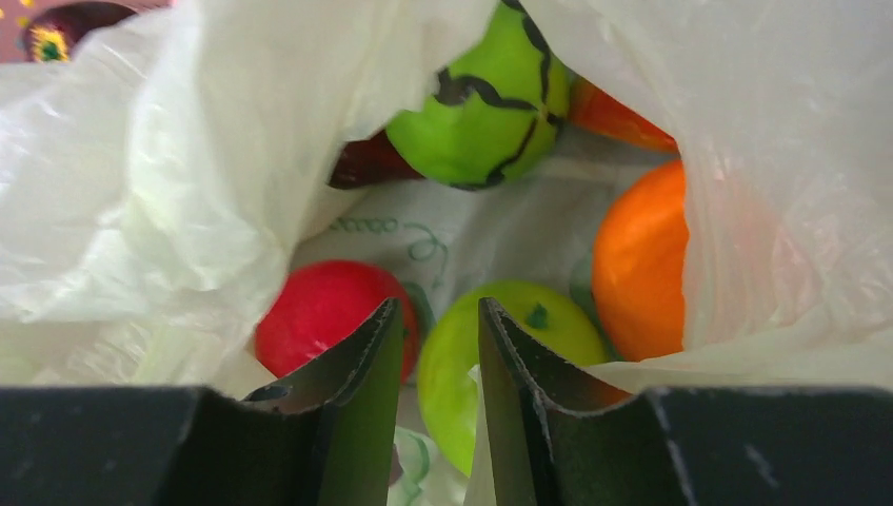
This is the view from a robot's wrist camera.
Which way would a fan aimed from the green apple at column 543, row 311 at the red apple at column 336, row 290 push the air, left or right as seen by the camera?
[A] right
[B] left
[B] left

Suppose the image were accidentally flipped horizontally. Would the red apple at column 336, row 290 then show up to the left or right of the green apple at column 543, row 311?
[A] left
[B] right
[B] right

